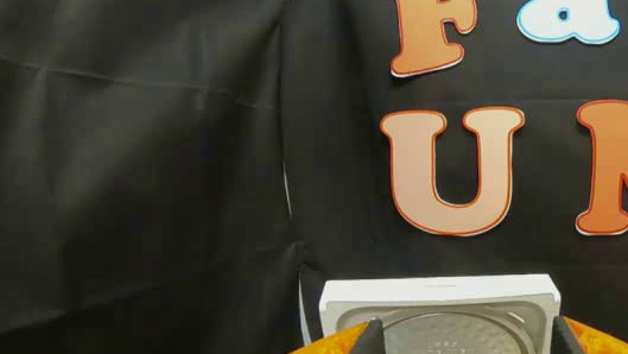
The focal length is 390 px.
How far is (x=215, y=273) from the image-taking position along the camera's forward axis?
791 mm

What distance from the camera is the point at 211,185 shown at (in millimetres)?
813

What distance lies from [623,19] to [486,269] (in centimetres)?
72.5

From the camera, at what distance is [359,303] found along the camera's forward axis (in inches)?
13.44

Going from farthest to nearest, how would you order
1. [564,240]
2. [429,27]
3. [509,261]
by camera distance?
[429,27], [509,261], [564,240]

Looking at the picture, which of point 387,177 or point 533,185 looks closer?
point 533,185

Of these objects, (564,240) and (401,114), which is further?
(401,114)

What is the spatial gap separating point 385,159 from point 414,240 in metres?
0.232

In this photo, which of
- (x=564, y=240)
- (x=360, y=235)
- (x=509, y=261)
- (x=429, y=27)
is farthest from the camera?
(x=360, y=235)

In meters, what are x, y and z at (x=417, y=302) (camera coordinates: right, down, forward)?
(0.088, 0.132, 0.324)

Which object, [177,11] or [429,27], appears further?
[429,27]

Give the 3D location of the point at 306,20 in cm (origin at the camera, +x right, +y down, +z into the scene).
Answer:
(-5.4, -50.4, 103.3)

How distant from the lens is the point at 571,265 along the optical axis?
0.633 m

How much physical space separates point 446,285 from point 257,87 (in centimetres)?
79.0

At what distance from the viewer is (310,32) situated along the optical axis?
1.022 metres

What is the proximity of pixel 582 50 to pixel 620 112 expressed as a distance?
179 mm

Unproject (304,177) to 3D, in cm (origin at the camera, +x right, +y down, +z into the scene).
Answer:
(-2.7, 0.2, 103.3)

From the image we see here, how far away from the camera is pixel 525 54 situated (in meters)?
0.687

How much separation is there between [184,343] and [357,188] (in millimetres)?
593

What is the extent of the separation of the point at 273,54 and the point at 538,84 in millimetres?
720

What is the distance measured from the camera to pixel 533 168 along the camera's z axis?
0.674 meters

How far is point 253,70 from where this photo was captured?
0.968 m

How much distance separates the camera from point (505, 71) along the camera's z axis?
71.3 centimetres
